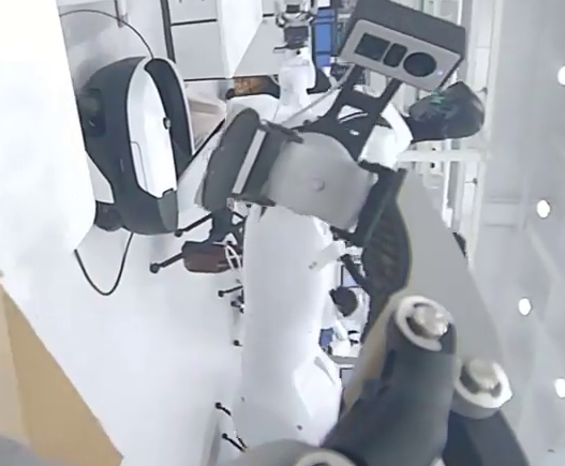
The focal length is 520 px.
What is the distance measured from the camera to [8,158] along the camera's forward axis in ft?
1.541

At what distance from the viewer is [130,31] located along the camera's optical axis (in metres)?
2.275

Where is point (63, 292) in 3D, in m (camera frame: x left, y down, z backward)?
(0.760, 0.230, -1.763)

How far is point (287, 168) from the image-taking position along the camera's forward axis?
1.024 ft

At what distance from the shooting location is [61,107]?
0.577m

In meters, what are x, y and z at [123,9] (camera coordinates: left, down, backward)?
(0.709, -1.049, -2.216)

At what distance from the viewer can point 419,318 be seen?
9.3 cm

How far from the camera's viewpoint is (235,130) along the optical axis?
0.892ft

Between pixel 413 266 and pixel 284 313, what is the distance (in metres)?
0.412

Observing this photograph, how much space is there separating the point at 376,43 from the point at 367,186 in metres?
0.085

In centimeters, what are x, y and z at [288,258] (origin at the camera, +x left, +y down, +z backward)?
(-0.5, 2.2, -48.7)

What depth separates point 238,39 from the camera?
5.459ft

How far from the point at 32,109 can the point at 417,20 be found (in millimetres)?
395

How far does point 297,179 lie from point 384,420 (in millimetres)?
241

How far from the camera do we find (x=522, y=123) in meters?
7.029

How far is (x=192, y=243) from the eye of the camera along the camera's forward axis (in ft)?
9.655

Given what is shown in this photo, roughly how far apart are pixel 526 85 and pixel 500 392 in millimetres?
7433
